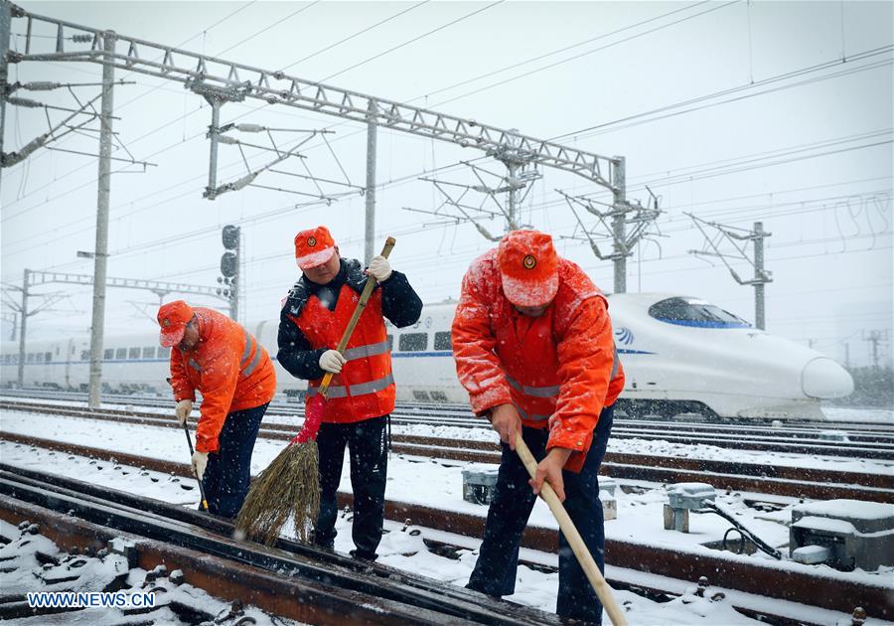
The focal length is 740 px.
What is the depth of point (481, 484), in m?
5.359
